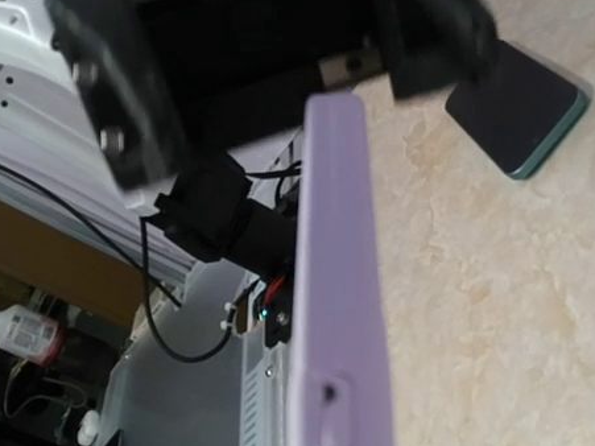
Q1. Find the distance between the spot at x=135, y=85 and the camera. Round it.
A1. 13cm.

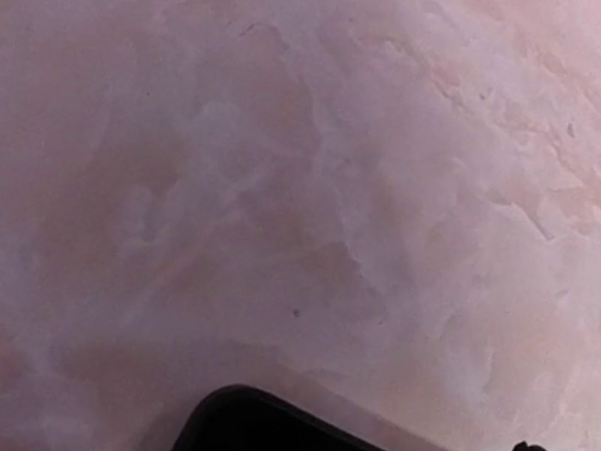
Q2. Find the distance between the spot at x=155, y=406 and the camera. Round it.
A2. 11cm.

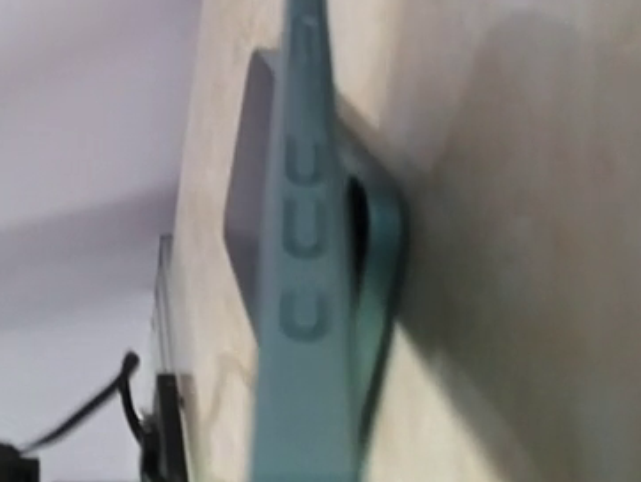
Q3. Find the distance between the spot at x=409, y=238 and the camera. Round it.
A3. 17cm.

